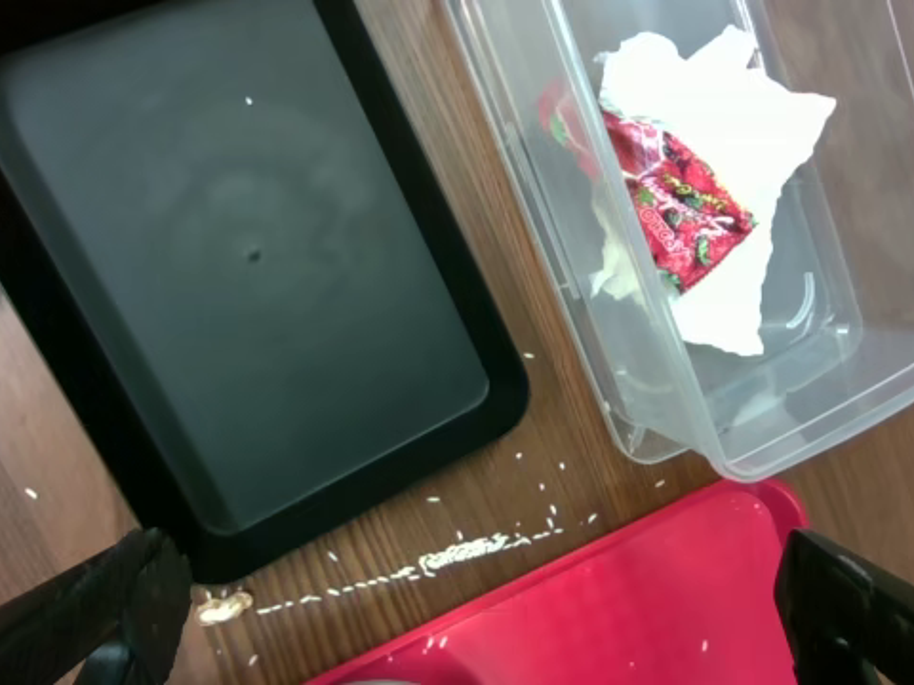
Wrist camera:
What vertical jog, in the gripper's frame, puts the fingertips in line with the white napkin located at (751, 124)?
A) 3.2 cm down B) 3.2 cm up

B) 3.2 cm up

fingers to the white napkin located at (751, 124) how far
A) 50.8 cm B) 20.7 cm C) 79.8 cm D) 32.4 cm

D) 32.4 cm

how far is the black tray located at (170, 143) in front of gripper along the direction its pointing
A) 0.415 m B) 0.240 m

B) 0.240 m

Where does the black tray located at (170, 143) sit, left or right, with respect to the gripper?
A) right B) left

B) left

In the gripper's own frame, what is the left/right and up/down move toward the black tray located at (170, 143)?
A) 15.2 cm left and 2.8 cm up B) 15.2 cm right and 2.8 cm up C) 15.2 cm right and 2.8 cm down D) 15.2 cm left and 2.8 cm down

A) 15.2 cm left and 2.8 cm up

